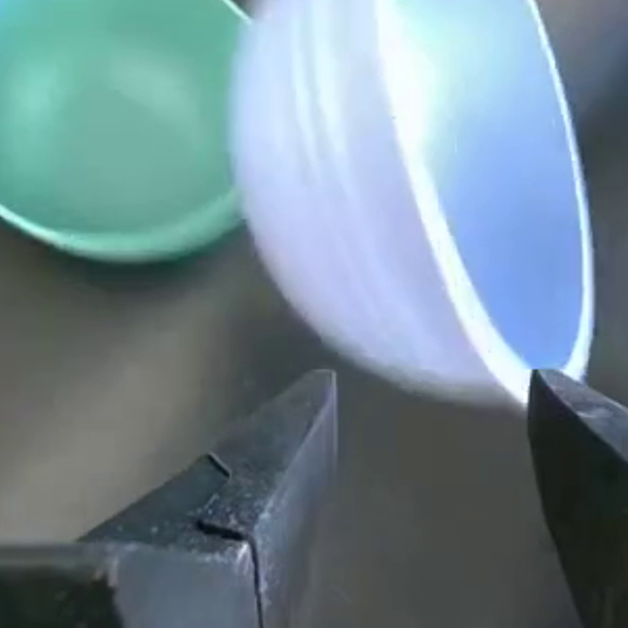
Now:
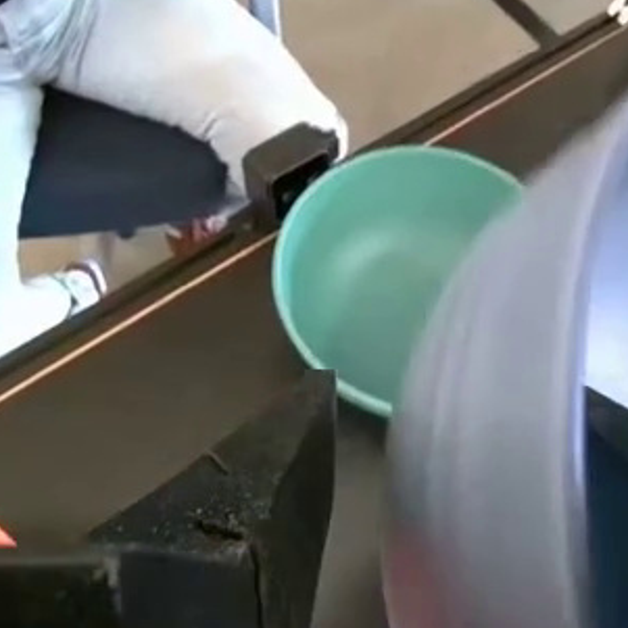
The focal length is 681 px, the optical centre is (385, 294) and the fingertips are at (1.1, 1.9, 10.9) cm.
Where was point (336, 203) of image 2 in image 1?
[2, 39]
